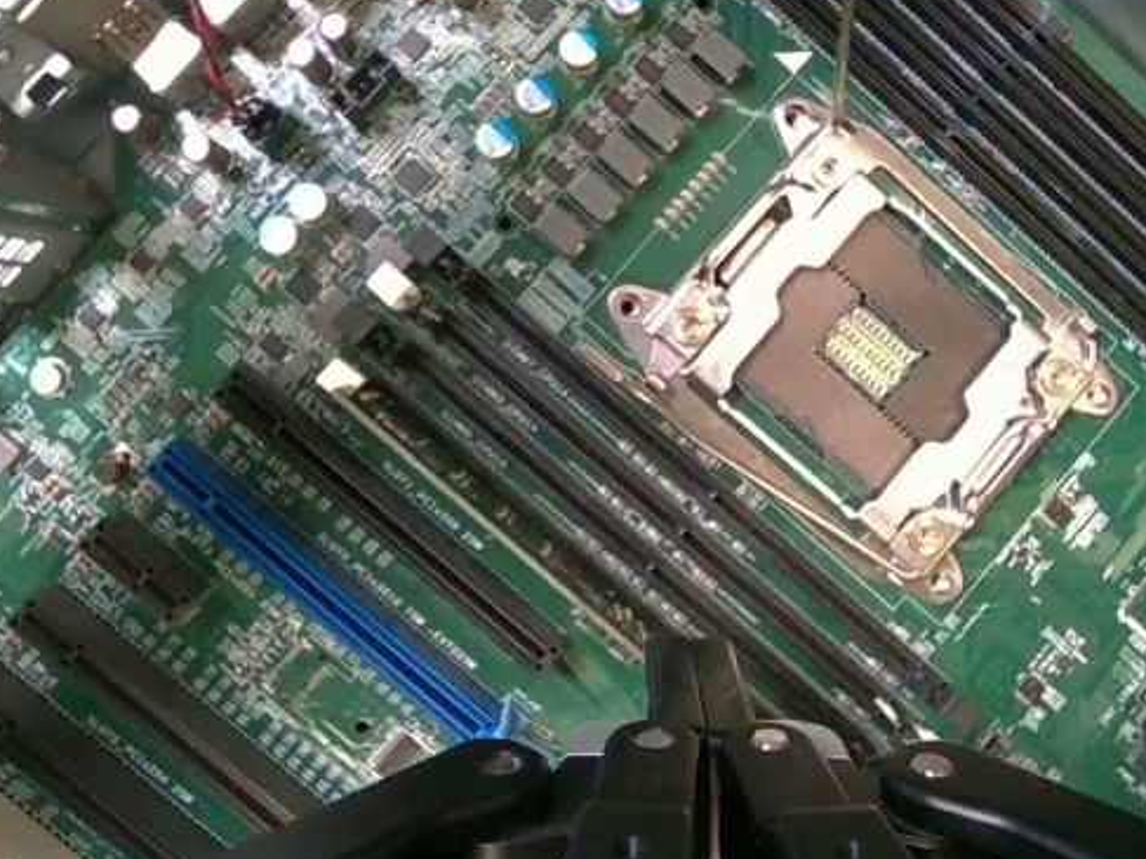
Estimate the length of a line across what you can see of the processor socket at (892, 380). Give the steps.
True size: about 8.3 cm
Endpoints: (727, 234), (1005, 481)
Apparent size = sqrt((1005 - 727)^2 + (481 - 234)^2) = 372 px
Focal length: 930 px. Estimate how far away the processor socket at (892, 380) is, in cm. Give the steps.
Depth = focal length * true size / apparent size = 930 * 8.3 / 372 = 20.8 cm
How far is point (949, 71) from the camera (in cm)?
20.7
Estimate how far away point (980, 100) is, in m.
0.207
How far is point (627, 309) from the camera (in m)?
0.208
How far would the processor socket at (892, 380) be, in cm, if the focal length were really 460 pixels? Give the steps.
Depth = focal length * true size / apparent size = 460 * 8.3 / 372 = 10.3 cm
